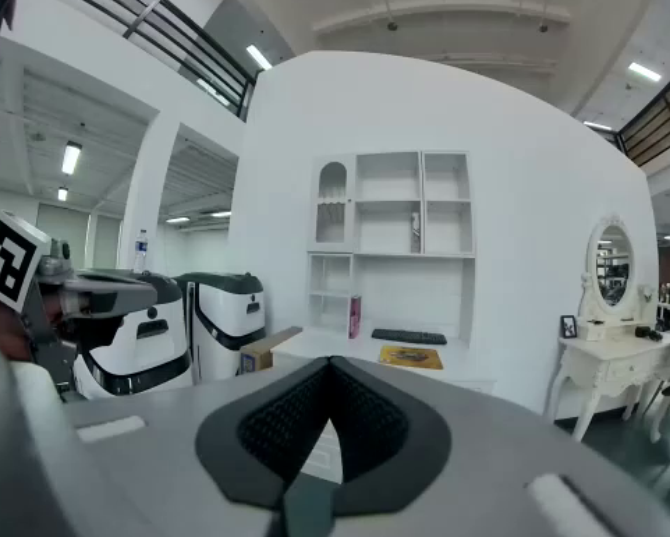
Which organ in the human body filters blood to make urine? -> The kidney
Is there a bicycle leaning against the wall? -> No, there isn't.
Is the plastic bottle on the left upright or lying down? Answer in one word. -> Upright
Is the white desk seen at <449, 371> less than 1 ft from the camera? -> No.
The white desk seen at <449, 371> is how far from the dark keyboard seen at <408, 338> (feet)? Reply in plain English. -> Around 1.3 ft.
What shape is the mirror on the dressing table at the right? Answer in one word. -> Oval
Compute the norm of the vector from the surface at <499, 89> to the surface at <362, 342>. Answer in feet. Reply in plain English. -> roughly 7.2 ft
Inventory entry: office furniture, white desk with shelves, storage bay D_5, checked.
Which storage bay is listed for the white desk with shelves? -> D_5
